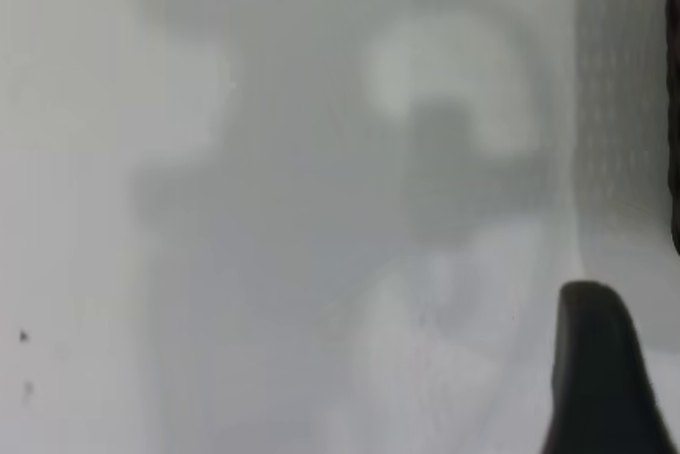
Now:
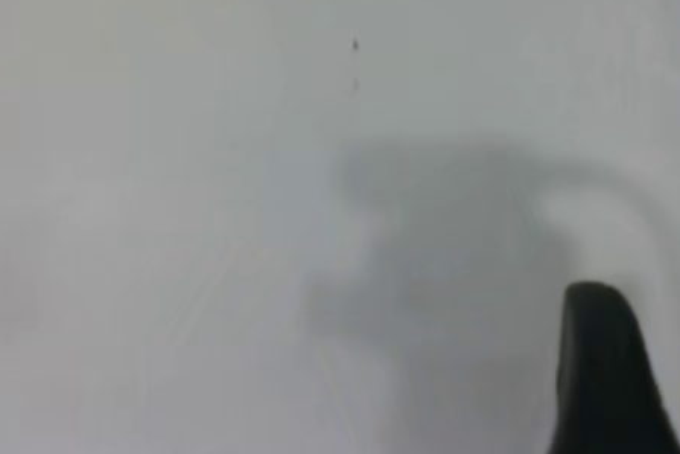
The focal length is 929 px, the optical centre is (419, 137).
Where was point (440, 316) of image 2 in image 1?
out of view
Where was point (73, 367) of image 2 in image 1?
out of view
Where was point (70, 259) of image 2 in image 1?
out of view
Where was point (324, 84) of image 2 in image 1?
out of view
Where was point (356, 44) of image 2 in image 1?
[25, 332]
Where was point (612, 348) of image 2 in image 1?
on the gripper
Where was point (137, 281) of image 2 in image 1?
out of view
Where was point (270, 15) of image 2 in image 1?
out of view
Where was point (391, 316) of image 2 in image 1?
out of view
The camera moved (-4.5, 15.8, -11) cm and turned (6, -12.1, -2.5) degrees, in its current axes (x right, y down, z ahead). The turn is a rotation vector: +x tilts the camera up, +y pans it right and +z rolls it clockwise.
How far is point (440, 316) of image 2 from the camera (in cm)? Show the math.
Match in image 1: out of view, so can't triangulate
Estimated depth ≈ 47.8 cm
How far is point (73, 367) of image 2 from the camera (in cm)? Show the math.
Match in image 1: out of view, so can't triangulate
Estimated depth ≈ 49.3 cm
